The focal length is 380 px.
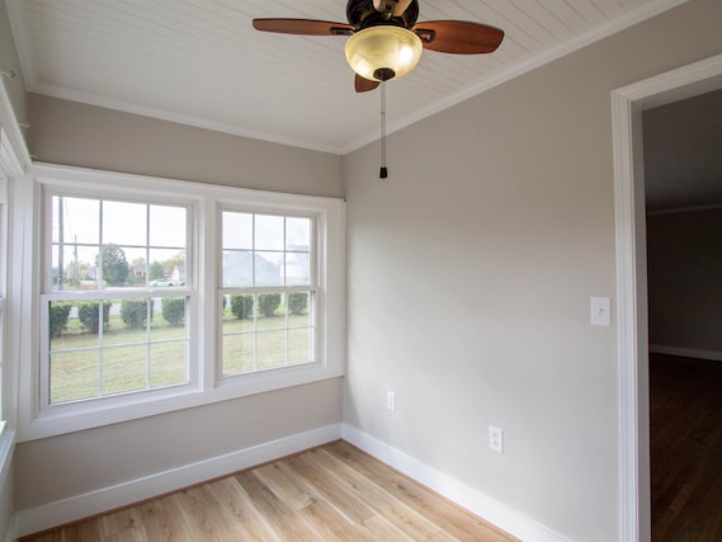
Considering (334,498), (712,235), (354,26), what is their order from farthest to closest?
(712,235) > (334,498) > (354,26)

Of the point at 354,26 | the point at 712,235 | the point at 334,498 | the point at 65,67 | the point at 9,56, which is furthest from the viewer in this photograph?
the point at 712,235

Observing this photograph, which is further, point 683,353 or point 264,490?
point 683,353

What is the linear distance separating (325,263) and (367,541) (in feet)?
6.42

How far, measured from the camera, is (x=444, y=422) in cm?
241

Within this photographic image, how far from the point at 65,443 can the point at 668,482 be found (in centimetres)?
375

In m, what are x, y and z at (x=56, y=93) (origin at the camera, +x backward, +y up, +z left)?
(-2.20, 1.00, 1.71)

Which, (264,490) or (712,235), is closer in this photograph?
(264,490)

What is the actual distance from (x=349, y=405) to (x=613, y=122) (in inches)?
106

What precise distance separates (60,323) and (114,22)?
1.68 m

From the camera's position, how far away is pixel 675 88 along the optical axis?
144 centimetres

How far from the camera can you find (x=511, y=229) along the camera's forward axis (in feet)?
6.68

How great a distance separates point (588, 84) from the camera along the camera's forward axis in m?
1.71

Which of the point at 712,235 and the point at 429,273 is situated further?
the point at 712,235

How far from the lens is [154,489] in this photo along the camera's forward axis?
2.46 meters

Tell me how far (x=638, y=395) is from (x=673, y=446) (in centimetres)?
212

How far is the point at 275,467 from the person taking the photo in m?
2.81

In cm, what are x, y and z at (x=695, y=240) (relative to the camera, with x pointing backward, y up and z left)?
(-612, 51, -564)

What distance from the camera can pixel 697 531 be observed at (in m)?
1.95

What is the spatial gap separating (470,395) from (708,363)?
6.03m

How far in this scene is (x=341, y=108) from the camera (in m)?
2.49

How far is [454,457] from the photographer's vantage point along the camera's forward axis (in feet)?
7.67

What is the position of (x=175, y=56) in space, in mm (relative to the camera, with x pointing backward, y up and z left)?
(-1892, 1053, 906)
